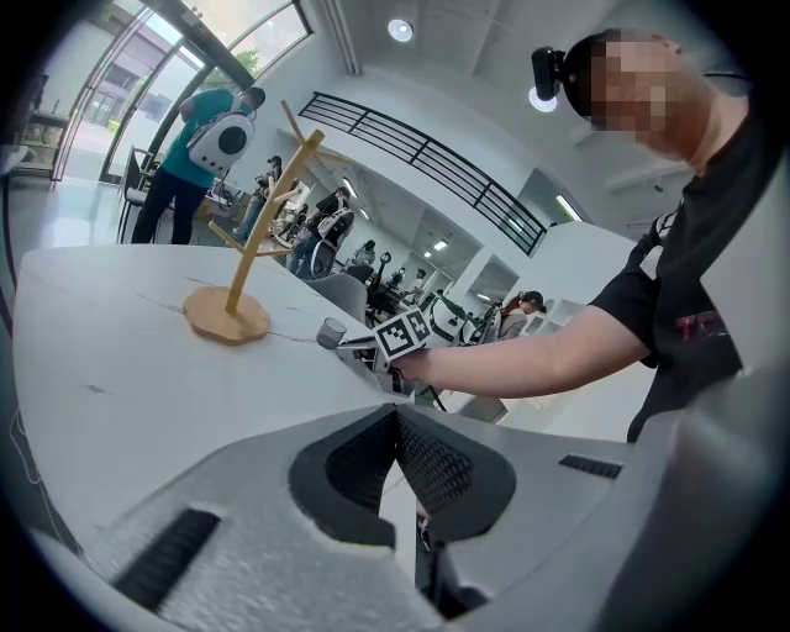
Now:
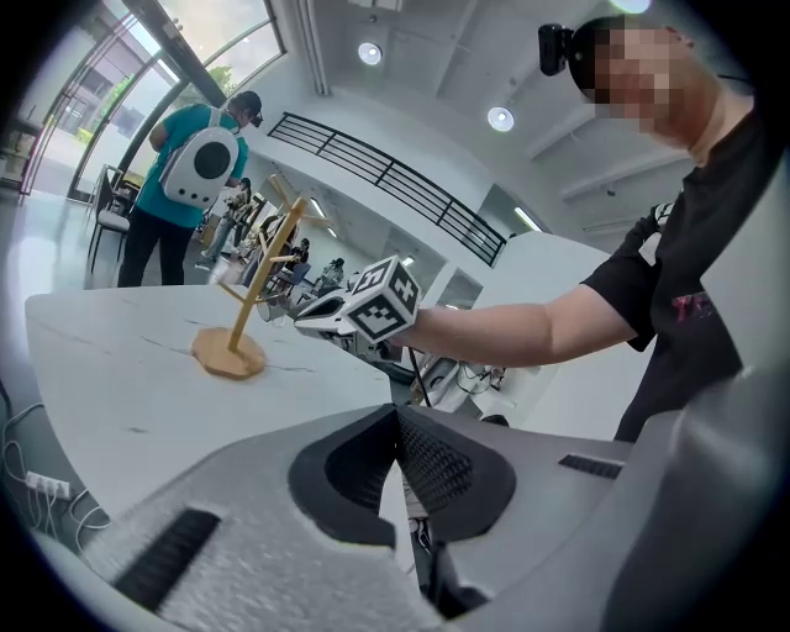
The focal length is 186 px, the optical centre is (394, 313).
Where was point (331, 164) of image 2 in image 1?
[363, 142]
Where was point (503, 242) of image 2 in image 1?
[543, 231]
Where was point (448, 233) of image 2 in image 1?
[485, 217]
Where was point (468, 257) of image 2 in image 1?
[505, 244]
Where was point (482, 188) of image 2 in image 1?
[522, 172]
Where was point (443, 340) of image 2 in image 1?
moved
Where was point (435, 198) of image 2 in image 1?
[472, 179]
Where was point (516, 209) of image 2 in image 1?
[558, 197]
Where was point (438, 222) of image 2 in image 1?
[475, 205]
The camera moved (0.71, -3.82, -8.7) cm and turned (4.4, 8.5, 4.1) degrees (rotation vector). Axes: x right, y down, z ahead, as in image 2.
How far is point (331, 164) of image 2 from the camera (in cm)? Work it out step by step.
Match in image 1: (363, 142)
Lens distortion: too large to triangulate
Estimated depth ~ 309.4 cm
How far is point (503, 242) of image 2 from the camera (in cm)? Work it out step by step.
Match in image 1: (543, 231)
Lens distortion: too large to triangulate
Estimated depth ~ 364.9 cm
